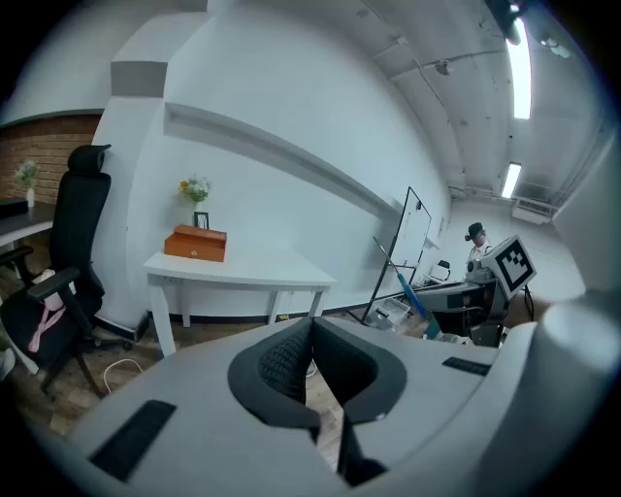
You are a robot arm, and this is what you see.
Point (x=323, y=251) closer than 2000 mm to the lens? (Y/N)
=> Y
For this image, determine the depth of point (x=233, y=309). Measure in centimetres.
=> 117.8 cm
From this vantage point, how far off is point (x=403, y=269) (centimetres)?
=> 202.0 cm
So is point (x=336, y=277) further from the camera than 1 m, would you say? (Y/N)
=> Y
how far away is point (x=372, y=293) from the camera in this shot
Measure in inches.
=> 89.9 in
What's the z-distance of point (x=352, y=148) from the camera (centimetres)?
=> 118.9 cm
